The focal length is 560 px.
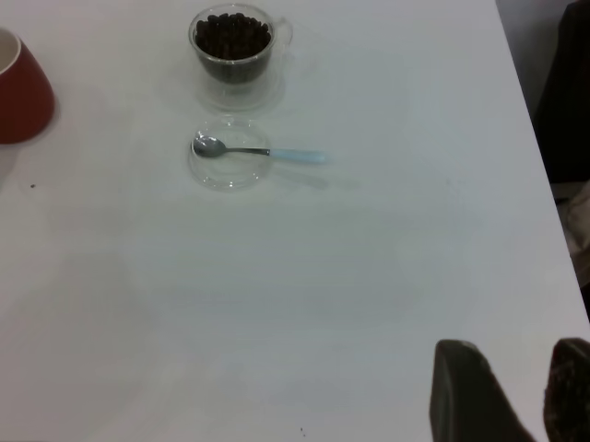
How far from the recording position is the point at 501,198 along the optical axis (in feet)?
1.815

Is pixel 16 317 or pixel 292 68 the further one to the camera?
pixel 292 68

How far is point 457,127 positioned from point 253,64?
0.226 metres

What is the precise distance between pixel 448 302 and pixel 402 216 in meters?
0.094

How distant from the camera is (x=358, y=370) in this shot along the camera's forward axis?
0.464 m

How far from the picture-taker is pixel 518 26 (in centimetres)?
93.8

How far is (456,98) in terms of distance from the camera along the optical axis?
0.620m

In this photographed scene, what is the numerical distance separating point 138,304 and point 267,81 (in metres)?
0.290

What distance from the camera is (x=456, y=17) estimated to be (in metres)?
0.687

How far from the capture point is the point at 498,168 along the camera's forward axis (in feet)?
1.874

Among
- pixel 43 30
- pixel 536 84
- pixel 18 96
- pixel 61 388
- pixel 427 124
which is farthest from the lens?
pixel 536 84

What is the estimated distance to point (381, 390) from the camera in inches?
17.95

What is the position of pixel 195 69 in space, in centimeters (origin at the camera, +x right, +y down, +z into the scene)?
(-10.7, -17.8, 63.9)

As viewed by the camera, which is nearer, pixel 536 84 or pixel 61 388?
pixel 61 388

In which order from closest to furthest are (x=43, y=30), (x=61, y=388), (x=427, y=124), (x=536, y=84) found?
(x=61, y=388) < (x=427, y=124) < (x=43, y=30) < (x=536, y=84)

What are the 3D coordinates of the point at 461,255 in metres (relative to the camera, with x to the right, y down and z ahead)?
(0.158, 0.027, 0.520)

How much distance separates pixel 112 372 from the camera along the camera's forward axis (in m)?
0.461

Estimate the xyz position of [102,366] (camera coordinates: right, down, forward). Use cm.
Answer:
(-15.4, 11.6, 46.4)

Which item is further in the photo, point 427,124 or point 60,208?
point 427,124

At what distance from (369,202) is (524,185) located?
156 millimetres

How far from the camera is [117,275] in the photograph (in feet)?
1.660

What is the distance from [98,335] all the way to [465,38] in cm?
52.2

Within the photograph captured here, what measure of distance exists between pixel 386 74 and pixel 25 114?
38.3 cm
